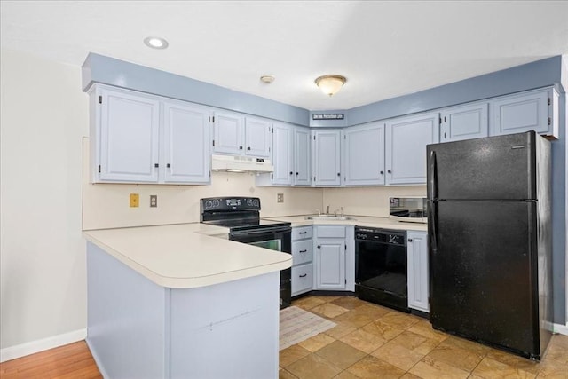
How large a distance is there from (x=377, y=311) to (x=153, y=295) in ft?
8.37

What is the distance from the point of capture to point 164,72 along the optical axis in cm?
279

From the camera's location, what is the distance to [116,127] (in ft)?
8.38

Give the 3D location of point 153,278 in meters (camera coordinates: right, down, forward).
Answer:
(-0.52, 0.35, 1.23)

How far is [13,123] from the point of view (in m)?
2.36

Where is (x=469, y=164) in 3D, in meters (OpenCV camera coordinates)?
(1.51, -0.20, 2.53)

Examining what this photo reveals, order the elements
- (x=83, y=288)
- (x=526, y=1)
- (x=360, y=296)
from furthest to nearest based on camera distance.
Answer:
(x=360, y=296)
(x=83, y=288)
(x=526, y=1)

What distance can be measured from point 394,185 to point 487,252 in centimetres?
131

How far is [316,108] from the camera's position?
4059mm

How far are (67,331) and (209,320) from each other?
6.65 ft

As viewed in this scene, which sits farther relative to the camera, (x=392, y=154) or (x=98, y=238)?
(x=392, y=154)

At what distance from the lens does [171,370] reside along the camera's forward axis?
1266mm

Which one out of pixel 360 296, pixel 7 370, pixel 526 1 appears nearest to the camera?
pixel 526 1

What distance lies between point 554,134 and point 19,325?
14.9ft

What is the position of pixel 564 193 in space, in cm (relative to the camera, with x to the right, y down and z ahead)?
(241, 4, 266)

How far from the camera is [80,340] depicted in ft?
8.58

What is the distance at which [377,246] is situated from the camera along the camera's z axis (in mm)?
3377

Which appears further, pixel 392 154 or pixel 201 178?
pixel 392 154

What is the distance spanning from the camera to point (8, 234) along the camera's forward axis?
2344 mm

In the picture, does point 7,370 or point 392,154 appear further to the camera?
point 392,154

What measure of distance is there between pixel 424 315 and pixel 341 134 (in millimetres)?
2329

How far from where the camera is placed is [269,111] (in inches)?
143

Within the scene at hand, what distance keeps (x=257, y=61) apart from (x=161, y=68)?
878 mm
